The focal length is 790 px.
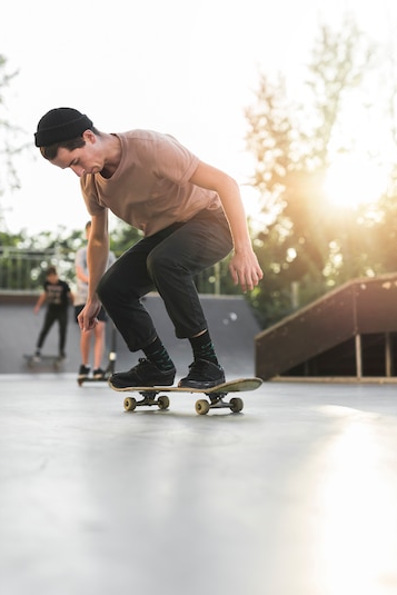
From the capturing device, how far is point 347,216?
78.5ft

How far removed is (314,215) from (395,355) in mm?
16359

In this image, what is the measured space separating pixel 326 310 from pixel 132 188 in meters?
5.51

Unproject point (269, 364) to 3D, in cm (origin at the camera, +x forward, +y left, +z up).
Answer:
(986, -89, -83)

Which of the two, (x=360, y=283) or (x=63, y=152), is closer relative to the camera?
(x=63, y=152)

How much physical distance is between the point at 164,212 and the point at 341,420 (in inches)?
54.8

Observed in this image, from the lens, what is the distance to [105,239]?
4286 millimetres

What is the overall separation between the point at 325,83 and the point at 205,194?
24.2m

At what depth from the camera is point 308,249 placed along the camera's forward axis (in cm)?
2729

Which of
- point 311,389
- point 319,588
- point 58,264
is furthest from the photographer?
point 58,264

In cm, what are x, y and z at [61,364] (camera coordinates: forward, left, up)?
(1452, 251, -122)

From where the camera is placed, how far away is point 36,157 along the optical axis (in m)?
27.5

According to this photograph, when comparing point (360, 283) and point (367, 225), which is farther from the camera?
point (367, 225)

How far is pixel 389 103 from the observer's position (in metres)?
24.3

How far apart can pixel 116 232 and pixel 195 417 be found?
2414 cm

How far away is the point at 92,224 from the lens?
423 cm

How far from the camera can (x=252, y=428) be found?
315cm

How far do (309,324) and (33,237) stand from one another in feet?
64.5

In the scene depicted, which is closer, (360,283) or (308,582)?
(308,582)

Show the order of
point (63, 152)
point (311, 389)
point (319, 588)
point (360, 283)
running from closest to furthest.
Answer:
1. point (319, 588)
2. point (63, 152)
3. point (311, 389)
4. point (360, 283)

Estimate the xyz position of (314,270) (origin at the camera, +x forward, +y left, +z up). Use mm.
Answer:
(22994, -3373, 778)

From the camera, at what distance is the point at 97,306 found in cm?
429

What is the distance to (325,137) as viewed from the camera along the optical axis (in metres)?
26.6
